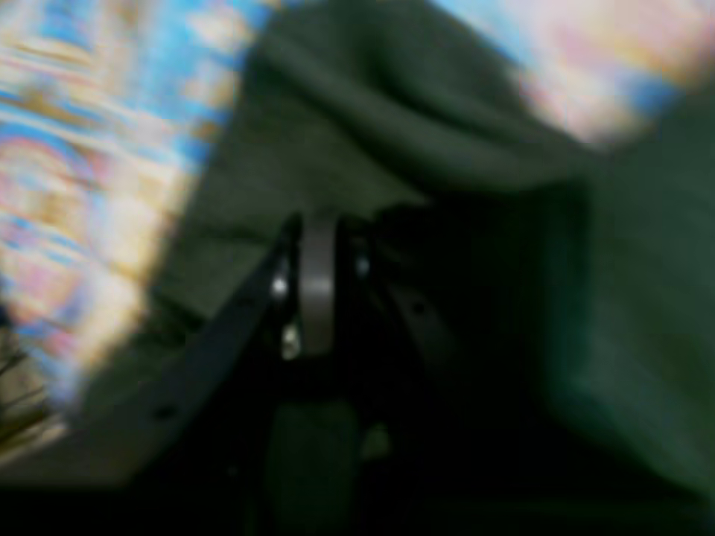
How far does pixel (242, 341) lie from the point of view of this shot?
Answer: It's 2.9 inches away.
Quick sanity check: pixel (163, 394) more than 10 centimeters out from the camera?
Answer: No
